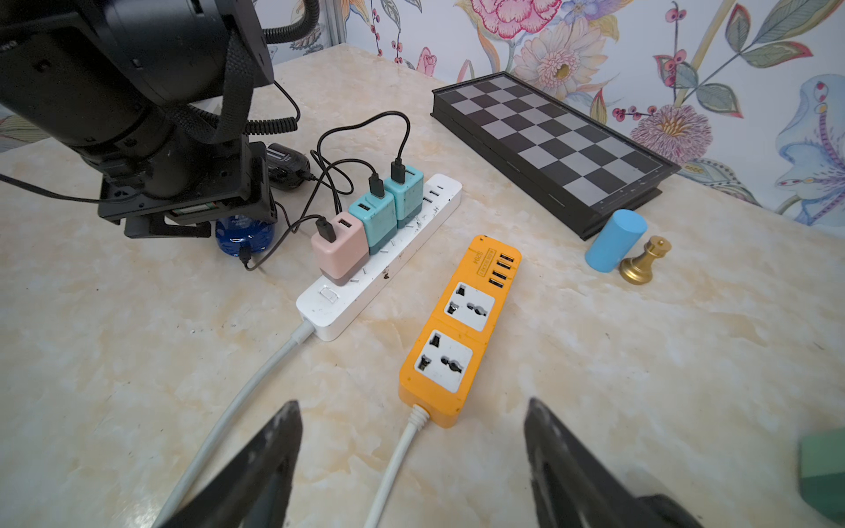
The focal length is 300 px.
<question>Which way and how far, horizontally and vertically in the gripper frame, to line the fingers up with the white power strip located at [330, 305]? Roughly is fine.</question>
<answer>72mm left, 60mm down.</answer>
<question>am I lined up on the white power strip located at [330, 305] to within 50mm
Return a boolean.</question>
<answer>False</answer>
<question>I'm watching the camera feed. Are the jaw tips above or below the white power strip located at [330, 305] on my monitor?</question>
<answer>Below.</answer>
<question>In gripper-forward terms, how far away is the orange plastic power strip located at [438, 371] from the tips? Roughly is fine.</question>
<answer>93mm.</answer>
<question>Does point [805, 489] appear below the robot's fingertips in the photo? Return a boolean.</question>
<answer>True.</answer>
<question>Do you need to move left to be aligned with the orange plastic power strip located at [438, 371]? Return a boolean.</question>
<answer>False</answer>
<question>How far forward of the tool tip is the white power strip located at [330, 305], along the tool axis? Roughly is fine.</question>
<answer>143mm.</answer>
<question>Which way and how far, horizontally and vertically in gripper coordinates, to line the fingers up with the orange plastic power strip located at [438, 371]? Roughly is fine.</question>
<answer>17mm right, 78mm down.</answer>
